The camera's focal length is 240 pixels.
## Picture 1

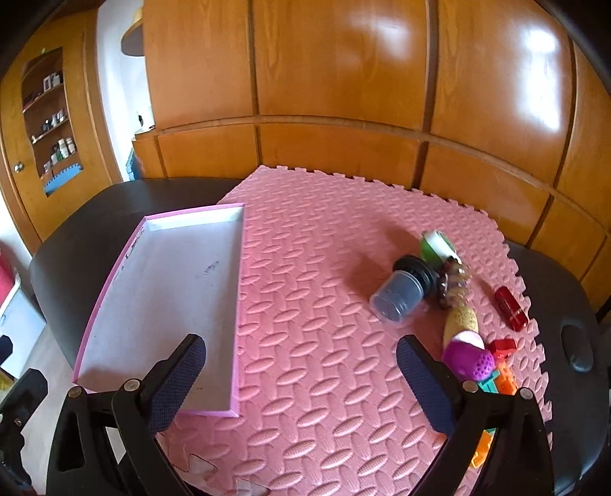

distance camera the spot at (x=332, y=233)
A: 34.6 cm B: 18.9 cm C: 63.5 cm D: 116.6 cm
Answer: A
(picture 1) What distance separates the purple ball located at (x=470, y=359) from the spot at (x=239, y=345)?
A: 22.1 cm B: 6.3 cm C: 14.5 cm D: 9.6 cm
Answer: A
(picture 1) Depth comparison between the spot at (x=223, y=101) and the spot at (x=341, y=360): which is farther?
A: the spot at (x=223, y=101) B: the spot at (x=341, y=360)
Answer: A
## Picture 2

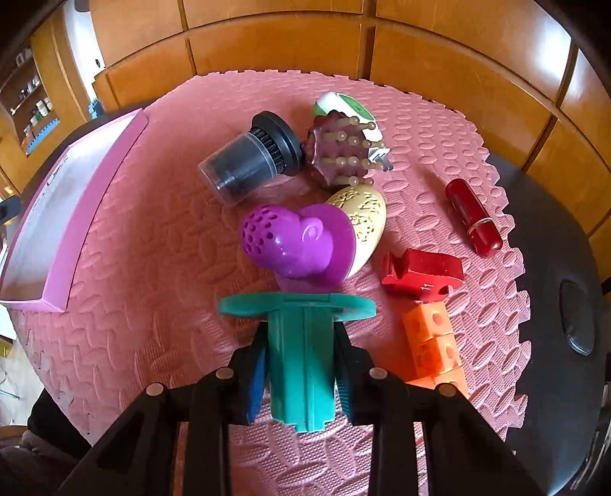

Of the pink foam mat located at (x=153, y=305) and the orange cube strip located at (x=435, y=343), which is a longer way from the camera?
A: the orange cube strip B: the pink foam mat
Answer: B
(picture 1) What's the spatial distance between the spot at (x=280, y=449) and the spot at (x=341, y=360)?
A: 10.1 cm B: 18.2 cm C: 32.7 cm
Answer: A
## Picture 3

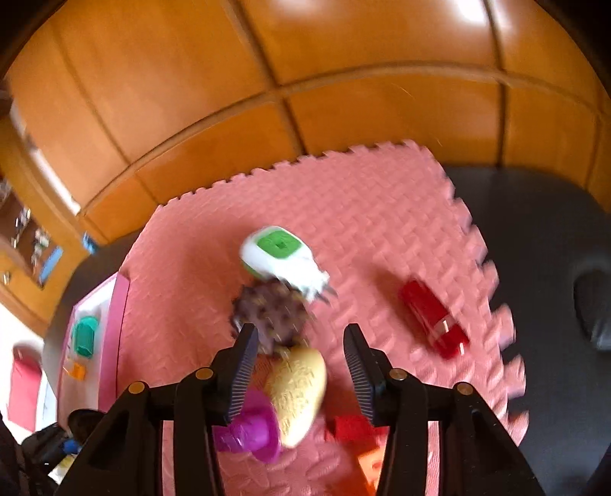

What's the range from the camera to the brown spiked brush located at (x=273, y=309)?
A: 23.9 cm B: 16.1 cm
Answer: B
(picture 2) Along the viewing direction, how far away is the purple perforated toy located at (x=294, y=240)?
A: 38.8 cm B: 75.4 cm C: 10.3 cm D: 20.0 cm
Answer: C
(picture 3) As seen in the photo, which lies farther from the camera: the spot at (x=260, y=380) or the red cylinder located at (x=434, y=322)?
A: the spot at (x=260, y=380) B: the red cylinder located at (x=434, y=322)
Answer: A
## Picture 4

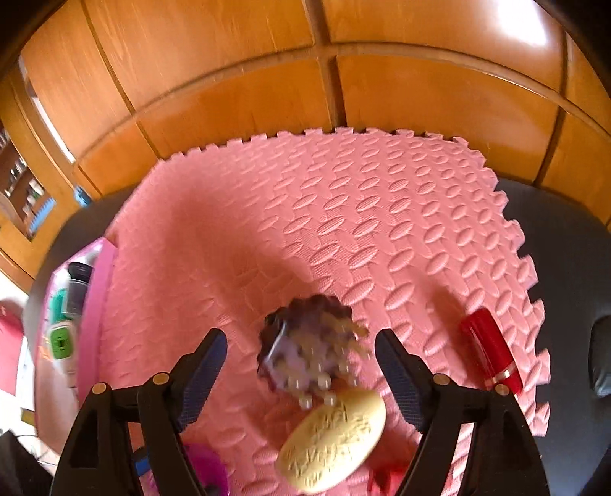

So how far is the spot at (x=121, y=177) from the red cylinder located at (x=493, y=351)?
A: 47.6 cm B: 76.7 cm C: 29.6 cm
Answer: B
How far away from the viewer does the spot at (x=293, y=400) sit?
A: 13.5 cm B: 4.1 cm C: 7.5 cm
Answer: A
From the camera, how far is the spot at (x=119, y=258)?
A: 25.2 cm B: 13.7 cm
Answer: A
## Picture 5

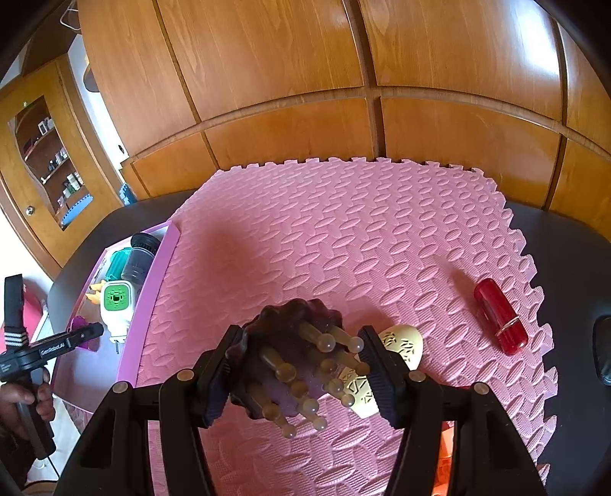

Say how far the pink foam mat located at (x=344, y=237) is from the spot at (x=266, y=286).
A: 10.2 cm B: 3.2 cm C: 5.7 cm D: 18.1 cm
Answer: A
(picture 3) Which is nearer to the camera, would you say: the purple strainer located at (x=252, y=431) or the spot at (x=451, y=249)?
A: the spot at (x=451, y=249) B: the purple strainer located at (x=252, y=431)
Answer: B
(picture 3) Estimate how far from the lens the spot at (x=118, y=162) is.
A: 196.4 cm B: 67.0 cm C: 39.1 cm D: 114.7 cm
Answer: C
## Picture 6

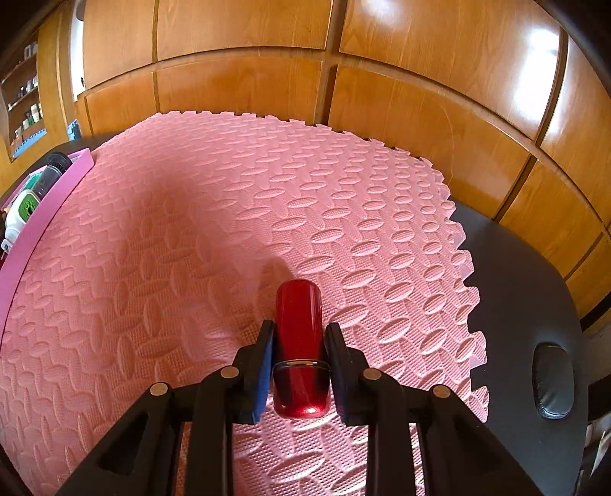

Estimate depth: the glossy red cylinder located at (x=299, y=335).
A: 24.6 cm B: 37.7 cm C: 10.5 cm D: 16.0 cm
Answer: C
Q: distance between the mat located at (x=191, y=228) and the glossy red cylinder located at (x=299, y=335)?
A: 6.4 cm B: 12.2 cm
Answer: B
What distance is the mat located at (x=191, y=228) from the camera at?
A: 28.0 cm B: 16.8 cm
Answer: B
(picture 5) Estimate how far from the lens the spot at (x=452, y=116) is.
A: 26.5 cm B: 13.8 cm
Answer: A
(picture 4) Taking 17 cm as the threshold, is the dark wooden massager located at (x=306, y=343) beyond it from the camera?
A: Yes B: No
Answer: B
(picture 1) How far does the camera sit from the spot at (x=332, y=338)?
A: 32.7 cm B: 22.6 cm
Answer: B
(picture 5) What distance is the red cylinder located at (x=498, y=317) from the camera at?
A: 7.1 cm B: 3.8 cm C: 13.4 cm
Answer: C
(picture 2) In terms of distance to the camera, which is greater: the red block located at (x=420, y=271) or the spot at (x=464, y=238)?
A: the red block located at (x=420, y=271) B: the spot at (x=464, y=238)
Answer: B
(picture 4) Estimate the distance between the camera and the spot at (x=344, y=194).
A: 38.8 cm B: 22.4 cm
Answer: B
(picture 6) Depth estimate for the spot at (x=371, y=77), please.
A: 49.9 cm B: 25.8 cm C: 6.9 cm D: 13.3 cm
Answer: B
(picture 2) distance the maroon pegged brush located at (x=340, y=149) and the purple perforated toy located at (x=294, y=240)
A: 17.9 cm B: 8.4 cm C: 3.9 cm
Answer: B
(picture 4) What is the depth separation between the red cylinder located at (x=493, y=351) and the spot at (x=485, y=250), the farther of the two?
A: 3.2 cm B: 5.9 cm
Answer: B
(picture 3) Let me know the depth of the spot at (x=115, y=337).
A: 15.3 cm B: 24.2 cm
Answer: B
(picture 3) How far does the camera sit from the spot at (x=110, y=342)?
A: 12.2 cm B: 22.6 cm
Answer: B
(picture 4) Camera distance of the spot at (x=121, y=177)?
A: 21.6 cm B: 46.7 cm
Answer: B
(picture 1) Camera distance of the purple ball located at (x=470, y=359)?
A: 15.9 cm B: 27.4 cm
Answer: A
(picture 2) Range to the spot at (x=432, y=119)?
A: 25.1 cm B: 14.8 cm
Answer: A
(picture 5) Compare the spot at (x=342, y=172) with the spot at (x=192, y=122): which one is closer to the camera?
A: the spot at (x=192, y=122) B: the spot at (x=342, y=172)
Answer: B
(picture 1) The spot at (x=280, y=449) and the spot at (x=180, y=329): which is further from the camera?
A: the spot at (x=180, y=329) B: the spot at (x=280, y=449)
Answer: A
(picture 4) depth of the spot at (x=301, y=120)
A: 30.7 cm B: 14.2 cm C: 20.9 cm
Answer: A
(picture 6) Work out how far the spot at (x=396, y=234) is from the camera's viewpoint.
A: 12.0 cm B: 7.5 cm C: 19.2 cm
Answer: C
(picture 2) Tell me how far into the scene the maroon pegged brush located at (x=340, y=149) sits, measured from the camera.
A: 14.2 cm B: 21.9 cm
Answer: A
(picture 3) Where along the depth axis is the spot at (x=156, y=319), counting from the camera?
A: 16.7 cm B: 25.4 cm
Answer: B
